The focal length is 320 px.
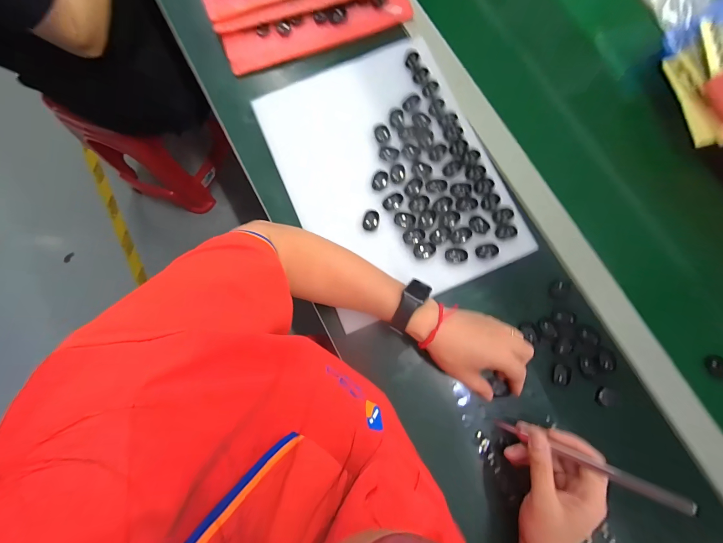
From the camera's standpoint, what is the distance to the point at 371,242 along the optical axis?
15.63 inches

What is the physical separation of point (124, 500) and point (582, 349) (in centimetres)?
43.5

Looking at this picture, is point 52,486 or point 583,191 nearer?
point 52,486

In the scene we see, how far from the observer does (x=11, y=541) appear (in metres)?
0.111

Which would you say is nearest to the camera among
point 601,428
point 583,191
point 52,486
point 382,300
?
point 52,486

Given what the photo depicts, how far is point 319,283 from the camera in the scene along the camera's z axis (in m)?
0.336

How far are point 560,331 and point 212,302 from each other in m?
0.382

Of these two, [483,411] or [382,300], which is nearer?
[382,300]

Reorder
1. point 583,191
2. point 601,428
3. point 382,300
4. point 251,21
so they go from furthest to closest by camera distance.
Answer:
1. point 583,191
2. point 251,21
3. point 601,428
4. point 382,300

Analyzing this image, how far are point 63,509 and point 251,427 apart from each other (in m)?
0.072

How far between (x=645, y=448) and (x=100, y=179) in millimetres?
1691

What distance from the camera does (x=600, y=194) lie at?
0.754 m

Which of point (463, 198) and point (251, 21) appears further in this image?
point (251, 21)

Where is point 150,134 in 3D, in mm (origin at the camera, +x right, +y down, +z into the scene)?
(-593, -385, 888)

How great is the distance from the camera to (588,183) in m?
0.776

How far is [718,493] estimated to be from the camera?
1.166ft

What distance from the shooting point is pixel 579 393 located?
0.371 metres

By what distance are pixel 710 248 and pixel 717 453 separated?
0.373 m

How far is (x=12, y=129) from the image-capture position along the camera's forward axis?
1381mm

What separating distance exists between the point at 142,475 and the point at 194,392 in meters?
0.038

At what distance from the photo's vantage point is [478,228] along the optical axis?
0.395m

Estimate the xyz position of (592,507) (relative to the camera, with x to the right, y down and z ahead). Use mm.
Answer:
(213, 217, 291)

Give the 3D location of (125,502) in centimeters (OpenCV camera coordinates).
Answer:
(-9.4, 9.2, 12.6)
